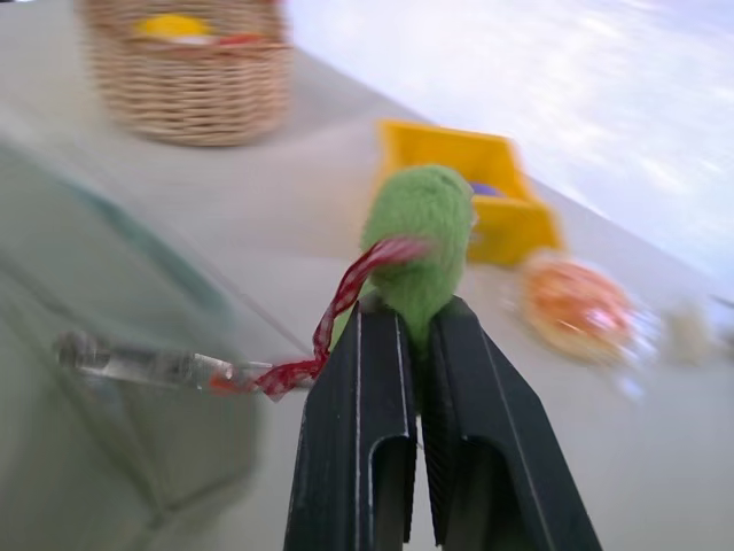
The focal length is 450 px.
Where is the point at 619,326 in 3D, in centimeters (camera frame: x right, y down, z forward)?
(22.0, 4.4, 38.3)

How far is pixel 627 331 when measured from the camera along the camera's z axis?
38.9cm

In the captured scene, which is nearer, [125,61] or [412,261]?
[412,261]

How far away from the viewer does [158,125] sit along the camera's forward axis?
0.42 metres

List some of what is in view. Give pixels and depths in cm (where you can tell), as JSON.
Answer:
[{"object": "green plush keychain", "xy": [422, 230], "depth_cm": 8.5}, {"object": "thin red cord", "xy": [333, 316]}]

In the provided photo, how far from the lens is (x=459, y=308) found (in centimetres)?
7.9

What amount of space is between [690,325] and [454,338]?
1.440 ft

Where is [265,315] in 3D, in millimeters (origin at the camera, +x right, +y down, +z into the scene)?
(-66, 28, 312)

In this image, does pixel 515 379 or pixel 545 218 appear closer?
pixel 515 379

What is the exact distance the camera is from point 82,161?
40.3cm

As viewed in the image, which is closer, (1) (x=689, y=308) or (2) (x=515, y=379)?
(2) (x=515, y=379)

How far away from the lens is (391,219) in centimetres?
8.8

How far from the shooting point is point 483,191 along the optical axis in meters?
0.45

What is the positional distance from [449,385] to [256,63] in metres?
0.43

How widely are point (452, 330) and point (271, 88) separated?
0.45 metres

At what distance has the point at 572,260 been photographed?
0.44 m

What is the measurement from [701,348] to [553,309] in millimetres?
162

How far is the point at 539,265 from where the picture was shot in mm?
397
